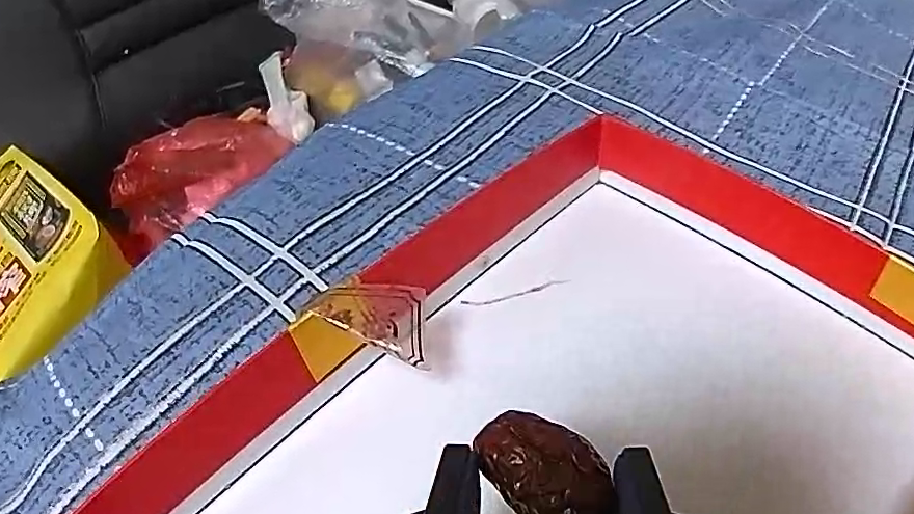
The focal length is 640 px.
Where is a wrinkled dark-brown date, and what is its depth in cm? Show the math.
Position in the image: (542, 469)
Opposite edges: (512, 508), (582, 438)
Size in pixels = √((582 − 512)² + (508 − 438)²) = 99 px
Actual size ≈ 1.9 cm
Distance from the camera = focal length × actual size / size in pixels = 640 × 1.9 / 99 = 12.3 cm
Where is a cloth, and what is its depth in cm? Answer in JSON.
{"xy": [866, 76], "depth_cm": 30.4}
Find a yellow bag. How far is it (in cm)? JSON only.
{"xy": [0, 277], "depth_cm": 48.9}
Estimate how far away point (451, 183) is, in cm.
22.9
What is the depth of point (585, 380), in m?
0.18
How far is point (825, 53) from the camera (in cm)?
31.7
